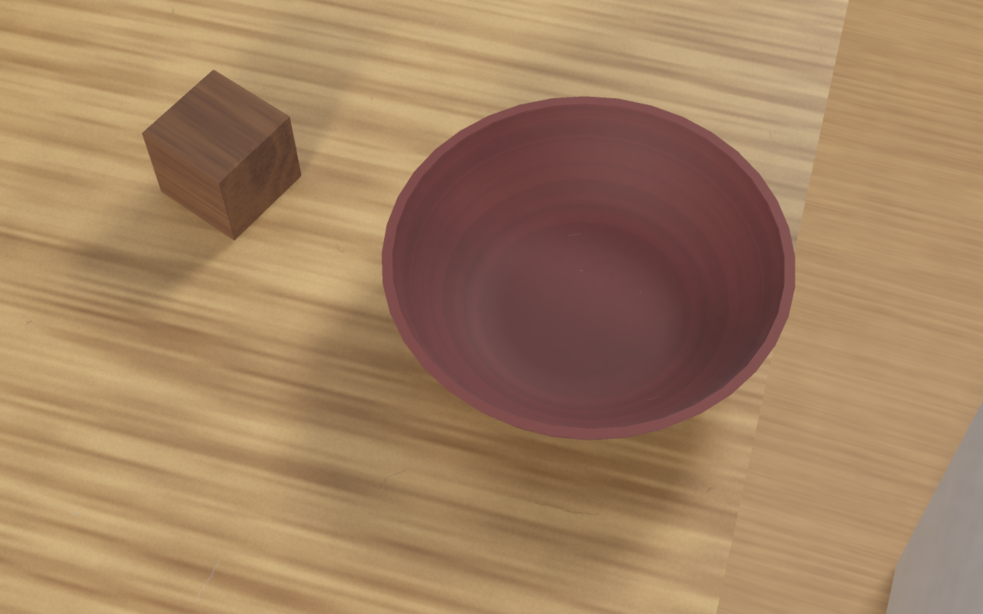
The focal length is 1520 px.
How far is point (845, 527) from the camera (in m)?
1.273
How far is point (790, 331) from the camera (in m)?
1.376
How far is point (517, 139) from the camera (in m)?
0.465
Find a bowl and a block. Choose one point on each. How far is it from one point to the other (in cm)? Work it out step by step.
Bowl: pixel (588, 267), depth ≈ 46.4 cm
Block: pixel (223, 153), depth ≈ 45.4 cm
Gap across the image ≈ 11.4 cm
Depth gap = 46.4 - 45.4 = 1.0 cm
Total distance = √(gap across the image² + depth gap²) = √(11.4² + 1.0²) = 11.4 cm
